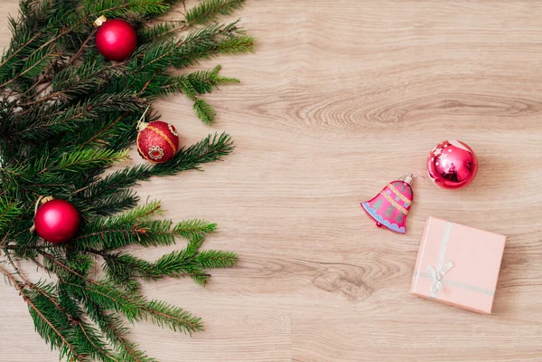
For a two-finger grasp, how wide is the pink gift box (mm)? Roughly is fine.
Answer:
99 mm
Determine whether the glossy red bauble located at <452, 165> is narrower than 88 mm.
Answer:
yes
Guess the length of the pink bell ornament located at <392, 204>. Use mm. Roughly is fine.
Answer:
72 mm
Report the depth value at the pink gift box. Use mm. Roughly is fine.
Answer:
886 mm
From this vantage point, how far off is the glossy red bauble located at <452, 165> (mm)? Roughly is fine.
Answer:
870 mm
